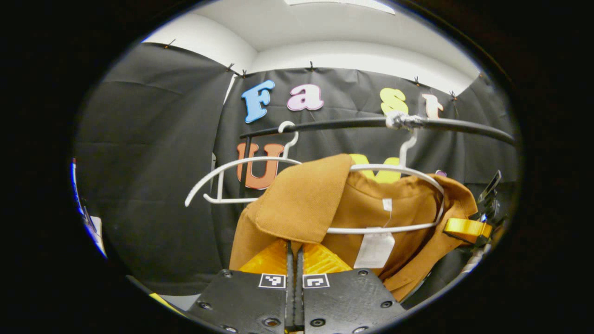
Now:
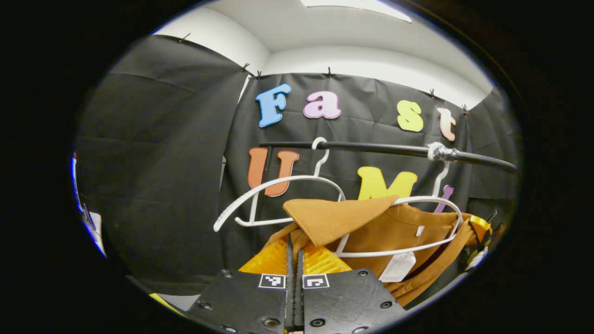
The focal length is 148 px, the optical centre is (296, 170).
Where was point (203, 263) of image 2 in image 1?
[200, 261]
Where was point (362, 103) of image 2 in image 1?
[345, 93]
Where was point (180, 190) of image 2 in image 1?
[173, 189]
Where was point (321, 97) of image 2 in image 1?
[304, 90]
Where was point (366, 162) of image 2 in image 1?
[351, 150]
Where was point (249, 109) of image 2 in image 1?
[236, 106]
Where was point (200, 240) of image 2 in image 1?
[196, 238]
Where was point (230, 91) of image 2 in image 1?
[217, 91]
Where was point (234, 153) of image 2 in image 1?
[223, 150]
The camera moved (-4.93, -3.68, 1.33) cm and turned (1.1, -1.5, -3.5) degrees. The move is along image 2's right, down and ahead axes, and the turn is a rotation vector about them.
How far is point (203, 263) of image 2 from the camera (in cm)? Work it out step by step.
Match in image 1: (200, 261)
Lens distortion: too large to triangulate
Depth by eye ≈ 66.8 cm
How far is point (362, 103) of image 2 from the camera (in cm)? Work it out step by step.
Match in image 1: (345, 93)
Lens distortion: too large to triangulate
Depth by eye ≈ 71.5 cm
